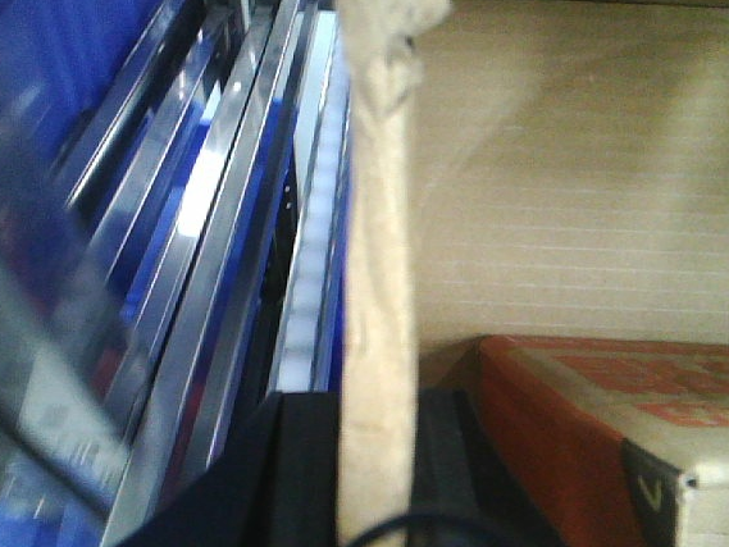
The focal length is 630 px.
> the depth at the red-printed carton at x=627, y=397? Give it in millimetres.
191
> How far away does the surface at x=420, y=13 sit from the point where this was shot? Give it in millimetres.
76
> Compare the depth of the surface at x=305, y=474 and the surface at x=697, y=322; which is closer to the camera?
surface at x=305, y=474
